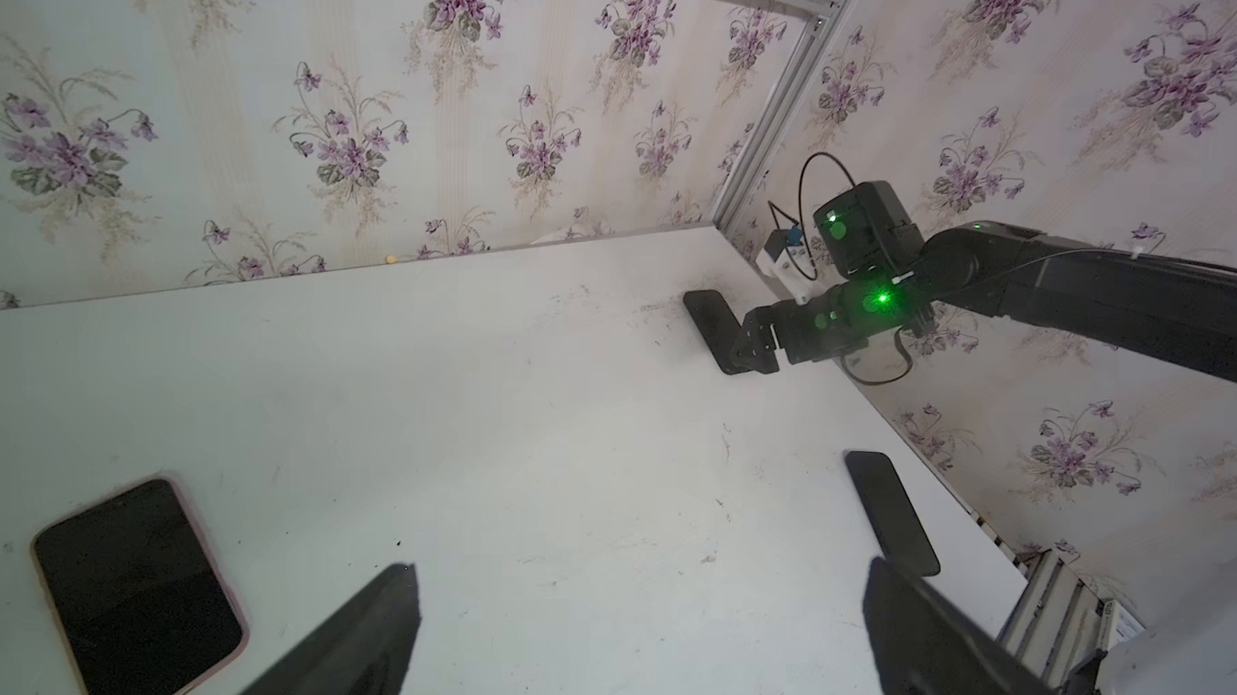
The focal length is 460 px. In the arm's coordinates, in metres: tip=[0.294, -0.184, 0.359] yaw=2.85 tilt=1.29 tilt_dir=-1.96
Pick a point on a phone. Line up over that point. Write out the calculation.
Phone: at (152, 627)
Spot straight below the gripper: below the picture
Error right in the picture ≈ -0.234 m
Error up in the picture ≈ 0.061 m
Picture right, in the arm's axes = (cos(yaw), sin(yaw)) = (cos(2.85), sin(2.85)) = (-0.958, 0.287)
Picture up, in the arm's axes = (-sin(yaw), cos(yaw)) = (-0.287, -0.958)
Move = error right × picture right + error up × picture up = -0.234 × (-0.958, 0.287) + 0.061 × (-0.287, -0.958) = (0.207, -0.126) m
Target = tip + move = (0.294, -0.184) + (0.207, -0.126) = (0.501, -0.310) m
Distance to move = √(0.207² + (-0.126)²) = 0.242 m
Lined up already (within 0.02 m)? 0.242 ≥ 0.02, so no
